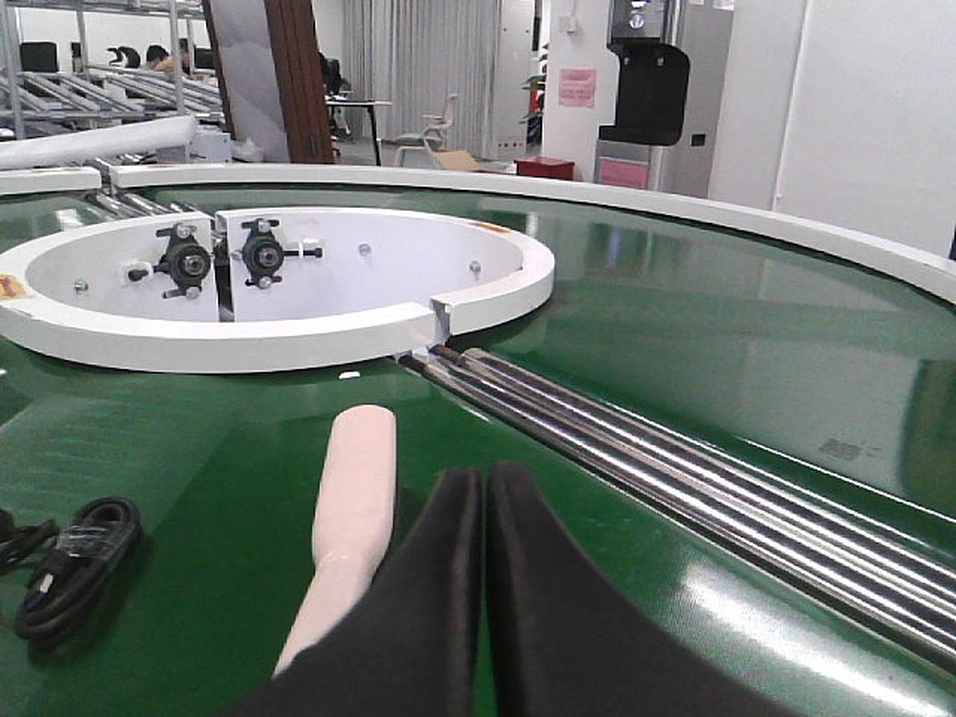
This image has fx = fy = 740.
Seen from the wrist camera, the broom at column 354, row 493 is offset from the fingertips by 6 centimetres to the left.
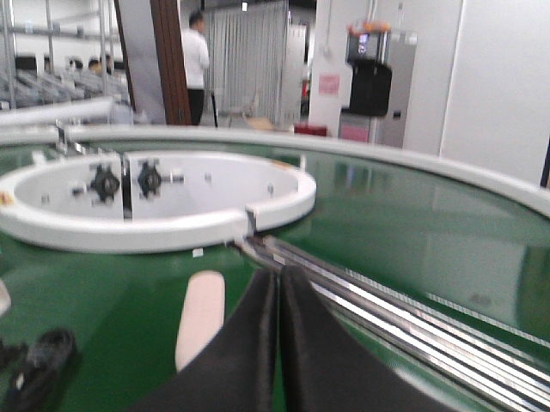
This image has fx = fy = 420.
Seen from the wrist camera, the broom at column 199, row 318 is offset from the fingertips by 6 centimetres to the left.
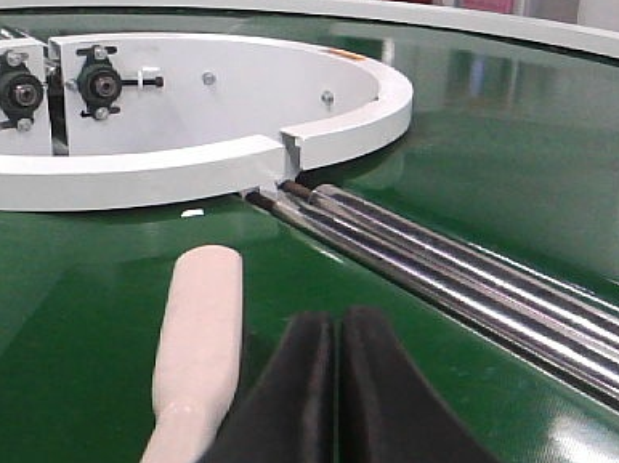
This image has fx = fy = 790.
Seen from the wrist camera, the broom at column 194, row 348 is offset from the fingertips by 6 centimetres to the left.
